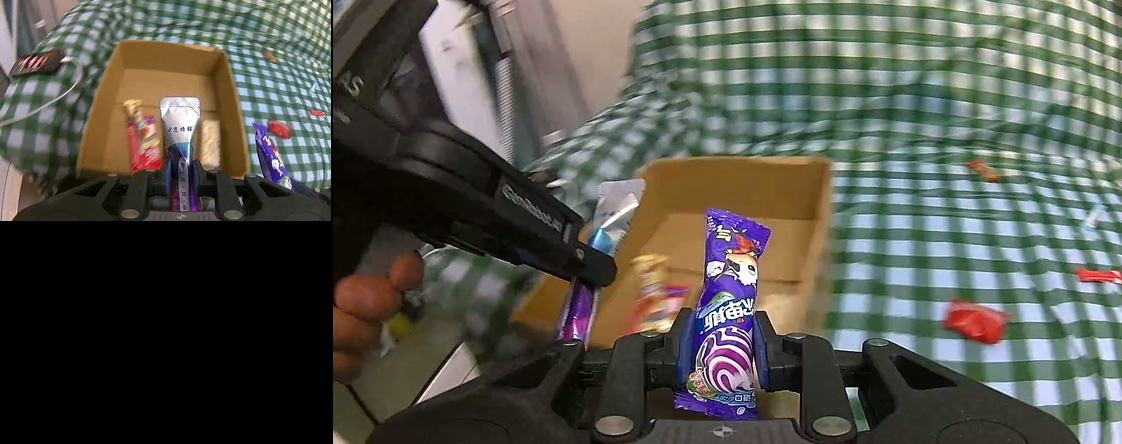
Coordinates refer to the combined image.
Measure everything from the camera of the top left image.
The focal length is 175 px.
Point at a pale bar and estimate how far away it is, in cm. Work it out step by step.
Position in the image: (211, 144)
Endpoints: (200, 143), (220, 144)
Apparent size = √((220 − 200)² + (144 − 143)²) = 20 px
Real size ≈ 4.3 cm
Depth = focal length × real size ÷ apparent size = 175 × 4.3 ÷ 20 = 37.6 cm
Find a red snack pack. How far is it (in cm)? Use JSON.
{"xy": [147, 159], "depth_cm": 34.3}
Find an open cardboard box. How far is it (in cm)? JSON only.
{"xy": [164, 60], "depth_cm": 46.4}
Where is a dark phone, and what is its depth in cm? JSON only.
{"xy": [37, 63], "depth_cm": 27.8}
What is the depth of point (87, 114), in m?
0.413
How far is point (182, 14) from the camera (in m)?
0.604
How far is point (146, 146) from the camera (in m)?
0.353
